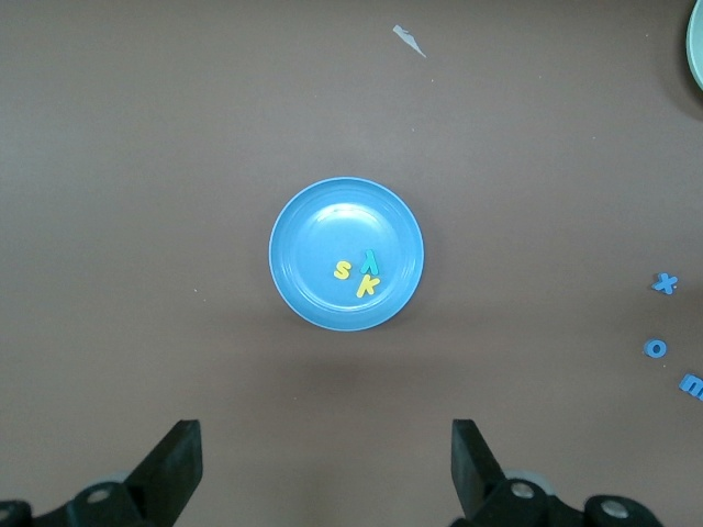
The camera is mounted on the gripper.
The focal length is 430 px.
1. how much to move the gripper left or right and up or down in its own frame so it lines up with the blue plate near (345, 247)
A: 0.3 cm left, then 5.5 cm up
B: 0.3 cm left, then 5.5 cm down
A: 0.3 cm left, then 5.5 cm up
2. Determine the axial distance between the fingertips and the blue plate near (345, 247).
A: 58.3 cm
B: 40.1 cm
B: 40.1 cm
